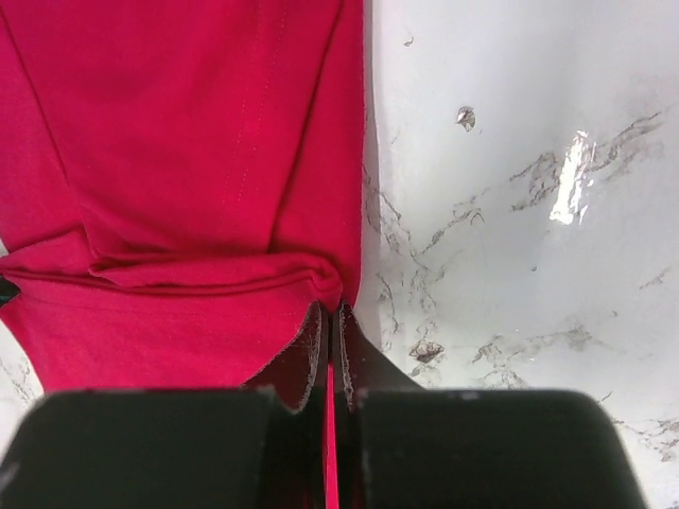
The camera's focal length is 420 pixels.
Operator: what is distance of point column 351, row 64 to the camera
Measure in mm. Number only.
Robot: 122
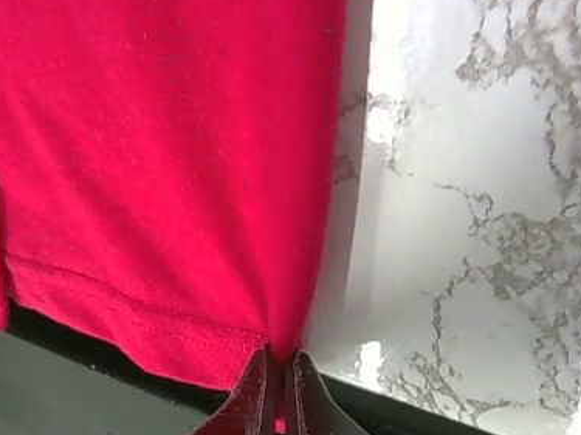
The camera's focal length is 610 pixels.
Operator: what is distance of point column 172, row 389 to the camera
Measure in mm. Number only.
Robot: 197
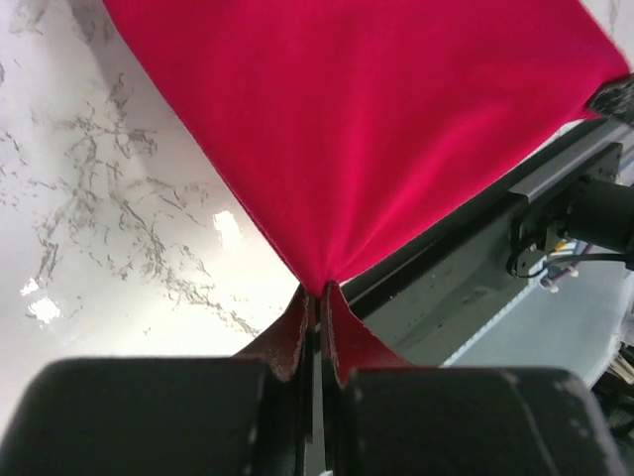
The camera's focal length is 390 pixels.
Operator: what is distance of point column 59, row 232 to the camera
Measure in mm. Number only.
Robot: 147
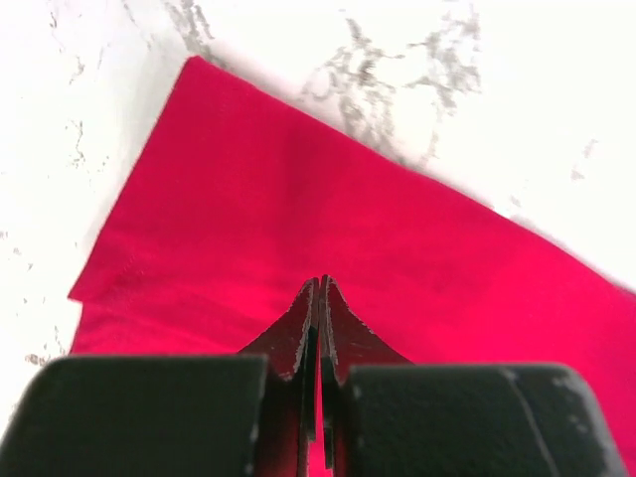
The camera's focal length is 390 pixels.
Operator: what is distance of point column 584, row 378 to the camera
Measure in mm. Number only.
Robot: 217
